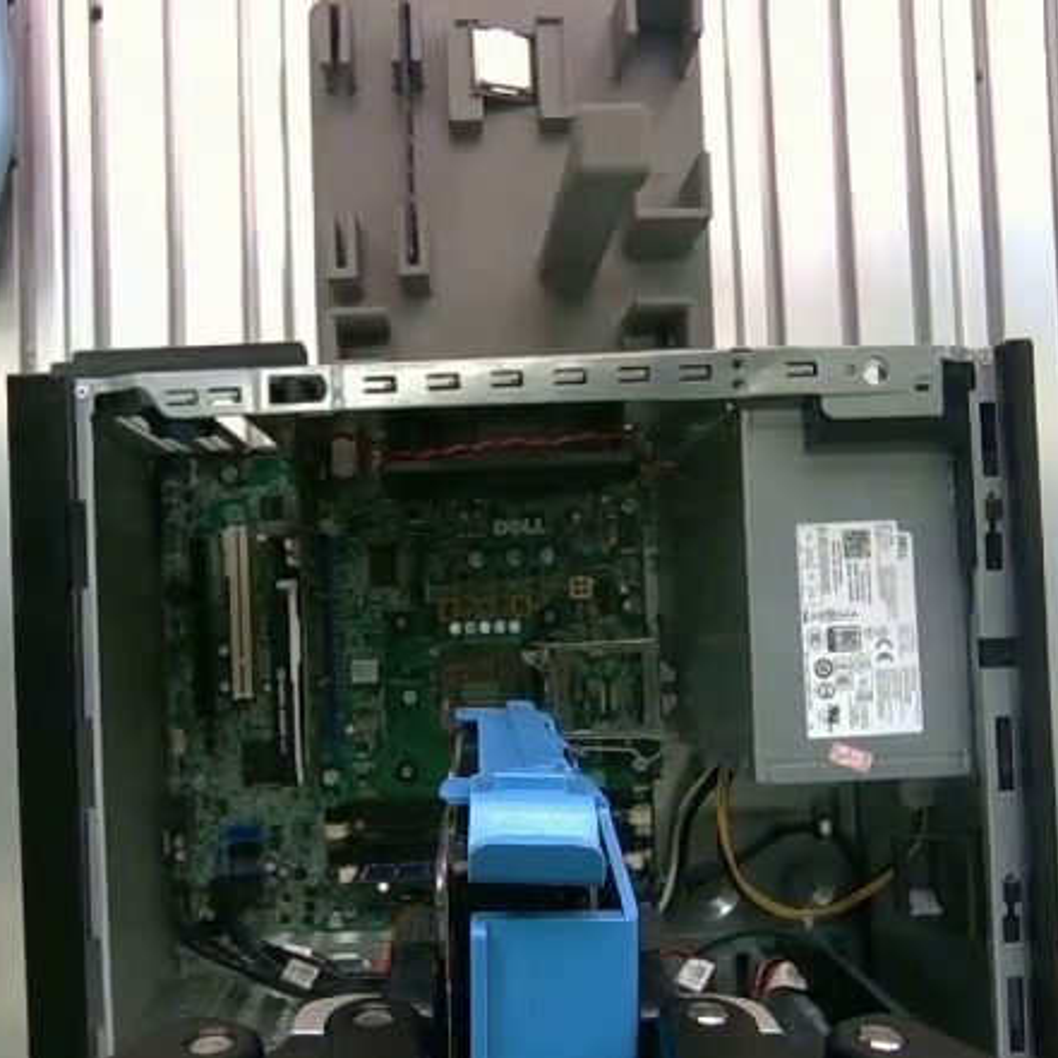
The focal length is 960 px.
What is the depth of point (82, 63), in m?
0.508
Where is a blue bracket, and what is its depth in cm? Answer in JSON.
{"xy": [550, 972], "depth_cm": 12.2}
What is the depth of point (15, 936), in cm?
49.4
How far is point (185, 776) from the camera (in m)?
0.478
